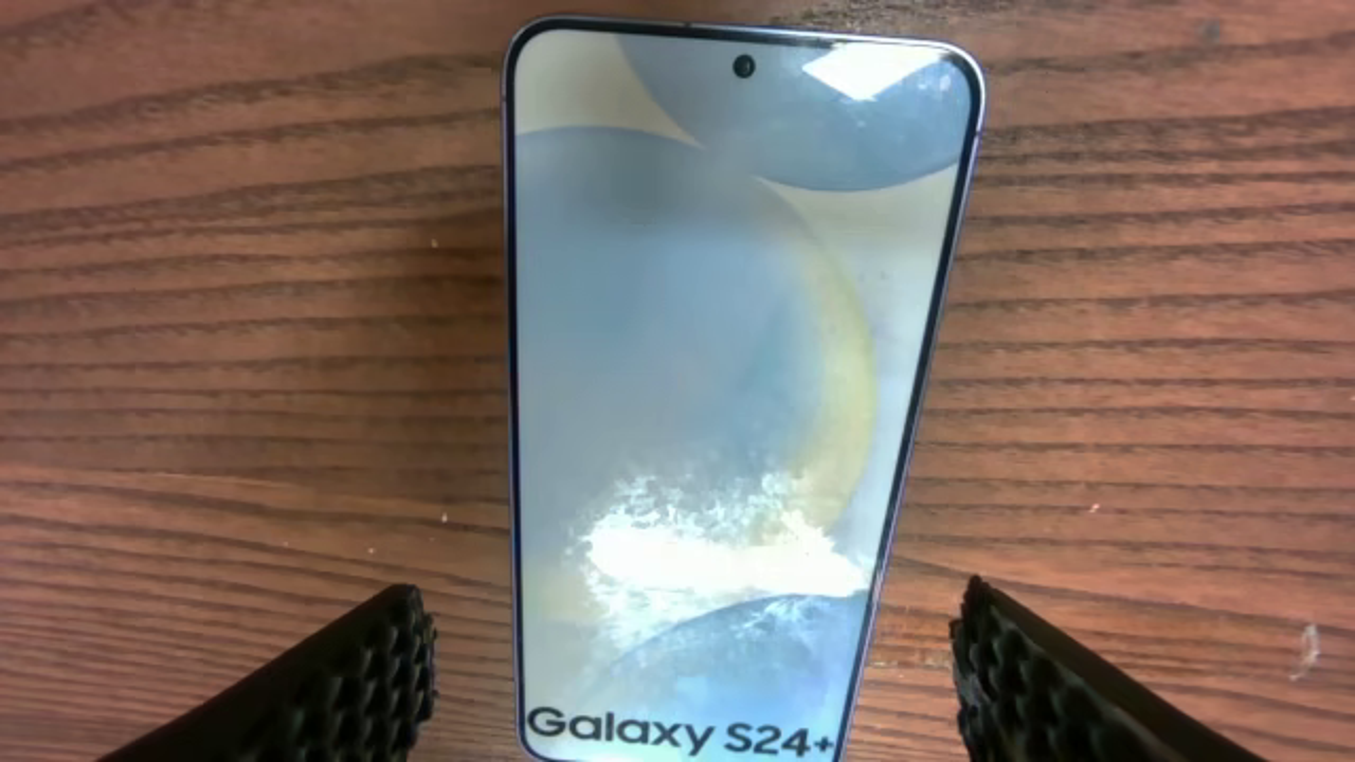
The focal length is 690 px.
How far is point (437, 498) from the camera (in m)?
0.145
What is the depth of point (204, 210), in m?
0.125
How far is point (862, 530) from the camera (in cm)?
13.2
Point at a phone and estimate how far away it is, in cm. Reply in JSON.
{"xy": [735, 159], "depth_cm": 10.7}
